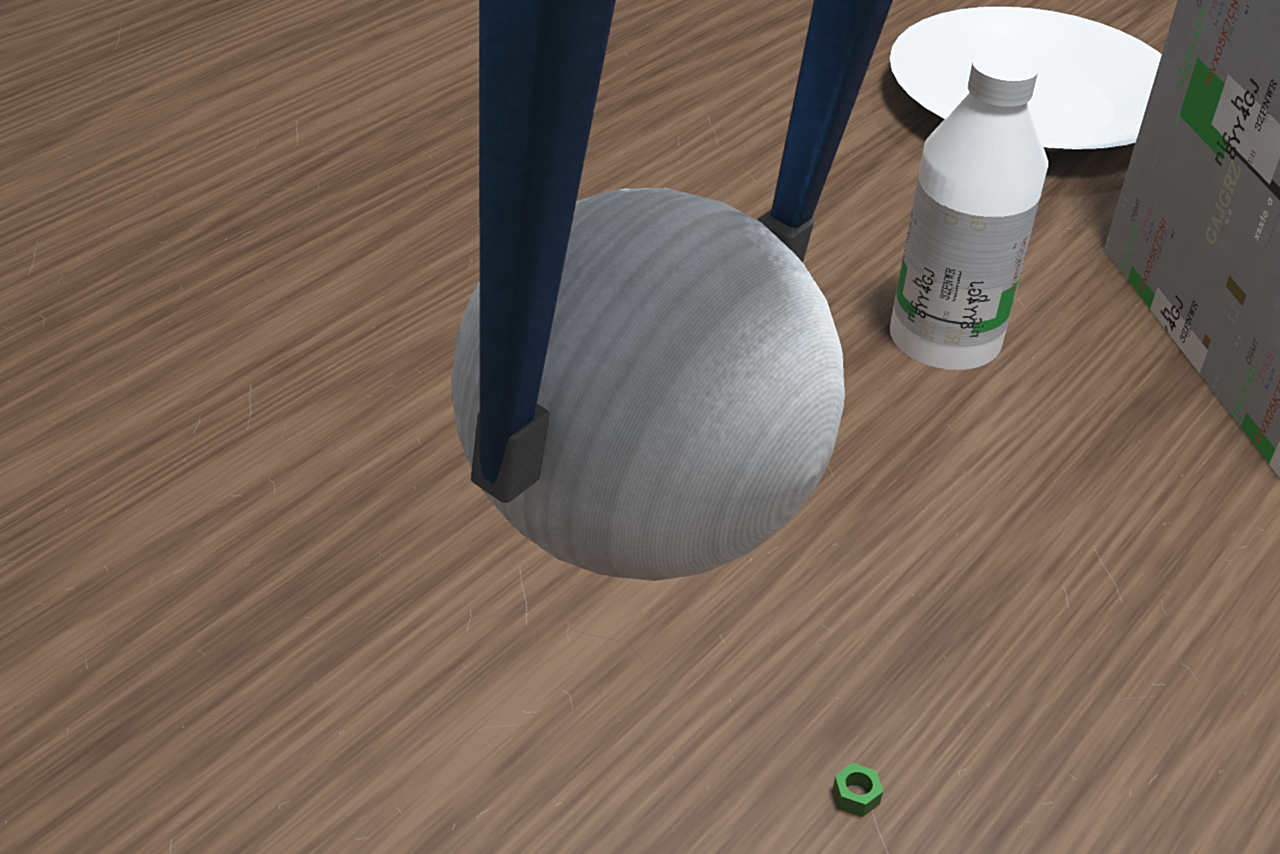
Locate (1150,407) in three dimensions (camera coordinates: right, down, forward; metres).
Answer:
(0.255, -0.010, 0.738)

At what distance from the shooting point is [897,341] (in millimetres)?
766

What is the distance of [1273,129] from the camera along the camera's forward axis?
677 mm

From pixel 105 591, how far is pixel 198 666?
61 mm

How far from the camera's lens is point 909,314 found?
2.458 feet

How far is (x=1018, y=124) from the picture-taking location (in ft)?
2.227

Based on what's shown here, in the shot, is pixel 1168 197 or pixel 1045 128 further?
pixel 1045 128

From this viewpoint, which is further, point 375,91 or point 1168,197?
point 375,91

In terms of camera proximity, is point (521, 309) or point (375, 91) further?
point (375, 91)

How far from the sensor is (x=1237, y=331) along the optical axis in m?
0.722

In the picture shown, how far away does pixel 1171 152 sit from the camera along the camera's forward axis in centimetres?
76.3

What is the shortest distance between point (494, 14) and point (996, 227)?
0.563 metres

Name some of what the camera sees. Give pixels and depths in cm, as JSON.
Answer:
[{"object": "nut", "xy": [861, 780], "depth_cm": 55.9}, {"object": "bottle", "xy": [971, 219], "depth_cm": 69.6}]

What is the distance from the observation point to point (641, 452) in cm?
22.2

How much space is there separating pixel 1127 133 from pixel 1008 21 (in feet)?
0.475

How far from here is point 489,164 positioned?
0.183m

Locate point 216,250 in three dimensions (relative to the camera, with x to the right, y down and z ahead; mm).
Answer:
(-231, -96, 808)

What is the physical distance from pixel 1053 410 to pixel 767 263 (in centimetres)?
53.3
